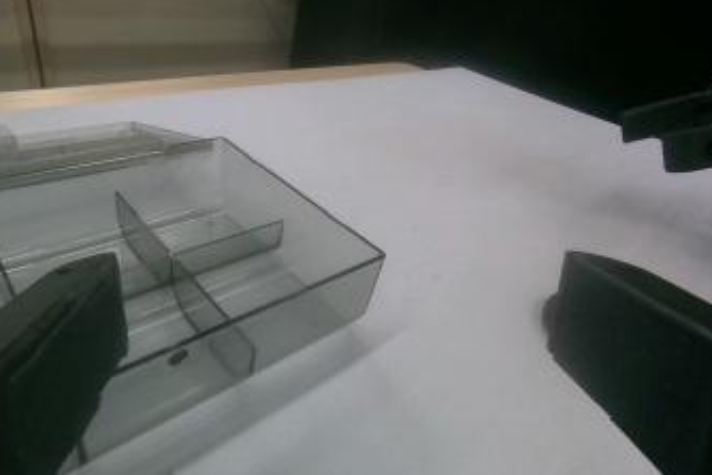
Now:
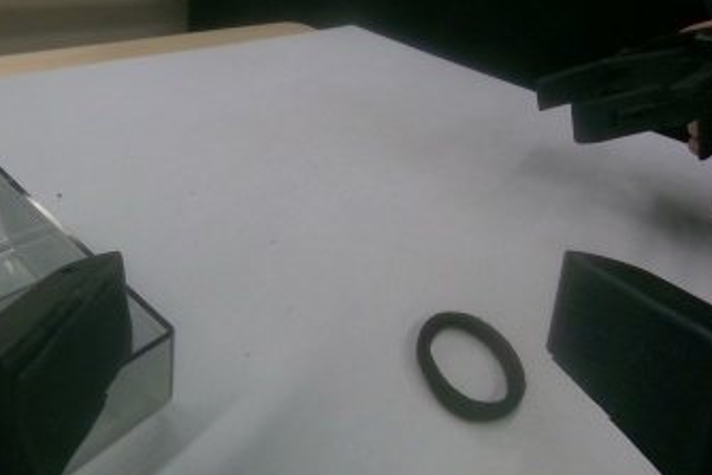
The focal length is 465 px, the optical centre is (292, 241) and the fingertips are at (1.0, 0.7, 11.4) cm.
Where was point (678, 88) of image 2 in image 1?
out of view
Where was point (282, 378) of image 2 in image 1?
[436, 320]
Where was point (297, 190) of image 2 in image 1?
[427, 194]
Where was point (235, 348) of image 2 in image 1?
[396, 296]
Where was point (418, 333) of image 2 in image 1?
[542, 306]
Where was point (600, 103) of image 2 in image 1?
[693, 133]
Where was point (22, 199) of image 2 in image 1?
[255, 168]
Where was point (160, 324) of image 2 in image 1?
[374, 249]
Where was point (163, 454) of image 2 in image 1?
[352, 355]
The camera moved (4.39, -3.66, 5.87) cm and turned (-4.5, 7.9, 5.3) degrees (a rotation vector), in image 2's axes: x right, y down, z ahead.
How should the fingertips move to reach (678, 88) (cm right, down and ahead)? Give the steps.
In image 1: out of view, so can't triangulate
Depth by eye ≈ 23.7 cm
Right of the camera ≈ 20.0 cm
Down from the camera ≈ -7.9 cm
Offset = (right, down, depth) − fingertips = (20.0, -7.9, 23.7) − (1.0, 0.7, 11.4) = (19.0, -8.6, 12.3) cm
Between the fingers? no
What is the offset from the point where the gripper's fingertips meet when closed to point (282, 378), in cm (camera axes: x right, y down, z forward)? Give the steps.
In image 1: (436, 320)
Lens distortion: small
With the camera's turn undone = (436, 320) rotated by (4.5, -7.9, -5.3) degrees = (372, 271)
Parallax in y = 271 − 378 = -107 px
Pixels from centre = 271 − 241 = 30 px
Depth = (focal length × move down − pixels from centre × move ahead) / parallax = (465 × (-3.66) − 30 × 5.87) / (-107) = (-1701.9 − 176.1) / (-107) = -1878 / (-107) = 17.6 cm
Right of the camera = (x − centre x) × depth / focal length = (282 − 292) × 17.6 / 465 = -0.4 cm
Down from the camera = (y − centre y) × depth / focal length = (378 − 241) × 17.6 / 465 = 5.2 cm
Offset = (right, down, depth) − fingertips = (-0.4, 5.2, 17.6) − (1.0, 0.7, 11.4) = (-1.4, 4.5, 6.2) cm
Between the fingers? no
